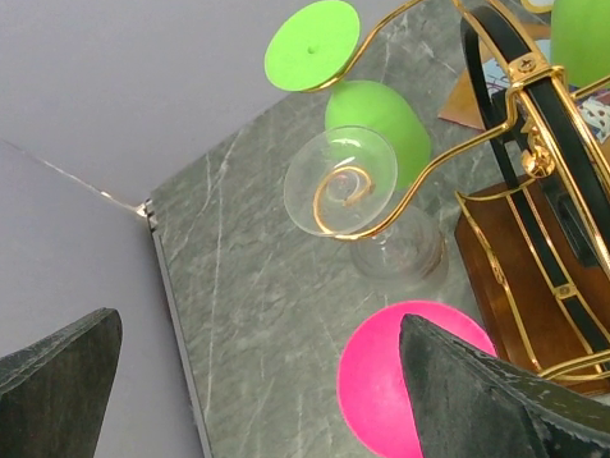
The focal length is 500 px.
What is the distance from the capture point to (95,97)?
1.992ft

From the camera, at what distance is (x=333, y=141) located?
0.977 feet

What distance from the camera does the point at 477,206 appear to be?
52.6cm

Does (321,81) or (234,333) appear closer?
(321,81)

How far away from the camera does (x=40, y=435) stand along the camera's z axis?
0.302 feet

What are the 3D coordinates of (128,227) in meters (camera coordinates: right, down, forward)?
(-0.269, -0.003, 0.745)

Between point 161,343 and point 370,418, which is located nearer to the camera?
point 370,418

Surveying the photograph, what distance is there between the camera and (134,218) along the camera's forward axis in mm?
775

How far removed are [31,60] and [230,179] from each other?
0.935 feet

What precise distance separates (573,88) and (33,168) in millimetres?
599

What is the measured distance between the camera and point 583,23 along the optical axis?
15.23 inches

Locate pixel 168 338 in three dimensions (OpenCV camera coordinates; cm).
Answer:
(-19.0, 15.1, 67.3)

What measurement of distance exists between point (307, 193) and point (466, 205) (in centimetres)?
28.8

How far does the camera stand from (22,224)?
0.546 meters

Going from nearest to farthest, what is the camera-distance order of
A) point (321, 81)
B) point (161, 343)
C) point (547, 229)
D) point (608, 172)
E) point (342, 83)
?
1. point (608, 172)
2. point (321, 81)
3. point (342, 83)
4. point (547, 229)
5. point (161, 343)

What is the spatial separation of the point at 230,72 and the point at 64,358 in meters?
0.601

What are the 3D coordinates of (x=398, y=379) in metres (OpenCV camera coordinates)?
(0.043, 0.070, 0.231)

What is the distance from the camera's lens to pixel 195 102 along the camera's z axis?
0.673 metres

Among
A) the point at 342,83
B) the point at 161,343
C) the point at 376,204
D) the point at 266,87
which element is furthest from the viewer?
the point at 266,87

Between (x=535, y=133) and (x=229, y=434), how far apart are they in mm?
458

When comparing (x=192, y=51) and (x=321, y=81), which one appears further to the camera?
(x=192, y=51)

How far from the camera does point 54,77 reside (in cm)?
56.5

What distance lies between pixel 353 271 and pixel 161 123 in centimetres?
33.3
